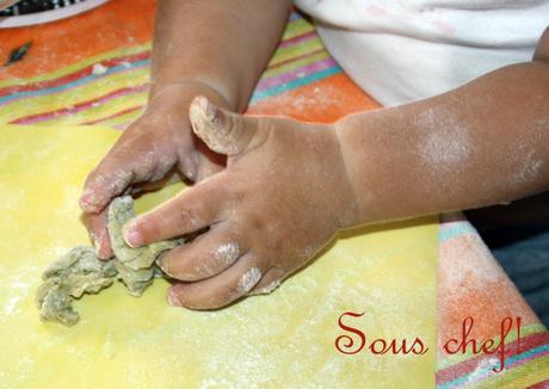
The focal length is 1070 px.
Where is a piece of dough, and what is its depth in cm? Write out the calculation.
Pixel: (99, 271)
Endpoints: (38, 308), (182, 239)
Span in the image = sqrt((182 - 38)^2 + (308 - 239)^2) = 160 px
Actual span ≈ 6.9 cm
Depth = focal length * actual span / span in the image = 1070 * 6.9 / 160 = 46.1 cm
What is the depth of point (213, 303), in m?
0.462
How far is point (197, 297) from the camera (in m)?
0.463
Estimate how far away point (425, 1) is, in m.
0.529
